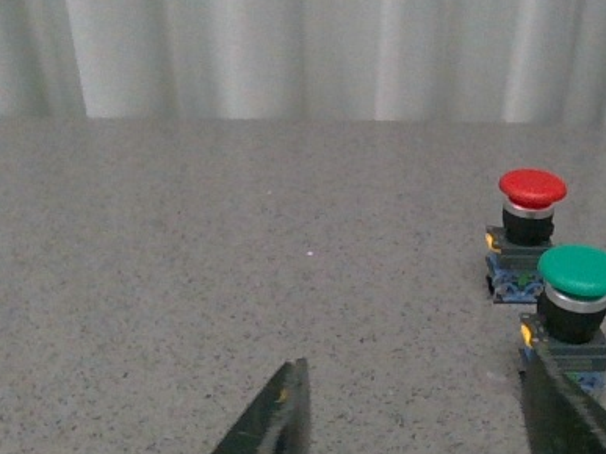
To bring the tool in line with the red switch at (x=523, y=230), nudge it right.
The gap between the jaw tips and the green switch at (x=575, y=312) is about eight inches.
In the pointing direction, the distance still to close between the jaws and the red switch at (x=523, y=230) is nine inches.
